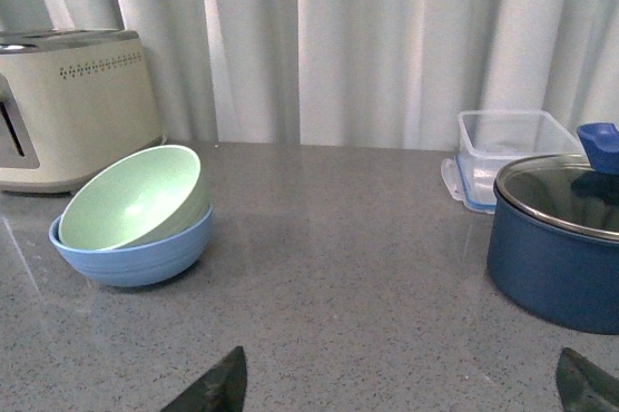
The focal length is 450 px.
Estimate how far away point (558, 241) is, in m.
0.314
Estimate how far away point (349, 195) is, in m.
0.573
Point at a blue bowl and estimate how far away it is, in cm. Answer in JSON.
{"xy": [154, 262], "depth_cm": 35.9}
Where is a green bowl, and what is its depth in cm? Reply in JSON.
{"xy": [149, 197], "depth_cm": 44.2}
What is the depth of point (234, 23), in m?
0.670
